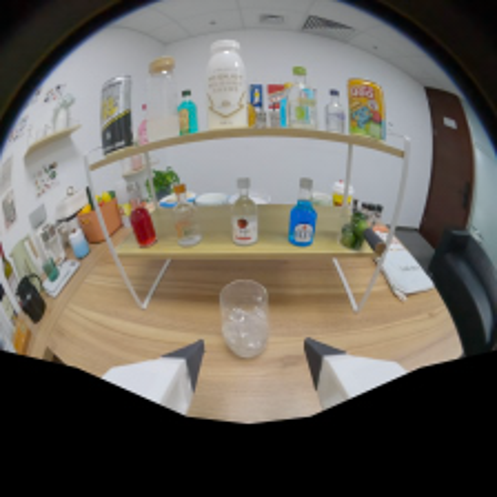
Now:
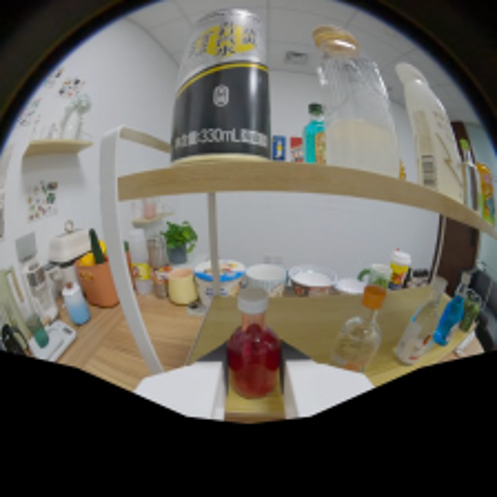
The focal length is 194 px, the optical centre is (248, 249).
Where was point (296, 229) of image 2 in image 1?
[276, 167]
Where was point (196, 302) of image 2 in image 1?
hidden
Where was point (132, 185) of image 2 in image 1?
[92, 166]
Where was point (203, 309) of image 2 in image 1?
hidden
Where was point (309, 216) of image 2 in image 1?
[289, 155]
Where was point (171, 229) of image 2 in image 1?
[156, 175]
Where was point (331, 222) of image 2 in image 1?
[312, 161]
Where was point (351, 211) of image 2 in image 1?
[332, 152]
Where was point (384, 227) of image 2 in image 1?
[368, 169]
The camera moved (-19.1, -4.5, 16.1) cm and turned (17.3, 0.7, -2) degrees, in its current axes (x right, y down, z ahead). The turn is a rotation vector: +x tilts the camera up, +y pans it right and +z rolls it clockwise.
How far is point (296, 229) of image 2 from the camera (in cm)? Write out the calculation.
Same point in image 1: (276, 167)
Lens distortion: too large to triangulate
Estimated depth ~ 192.0 cm
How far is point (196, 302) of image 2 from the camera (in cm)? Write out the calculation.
Same point in image 1: hidden, so can't triangulate
Estimated depth ~ 55.4 cm
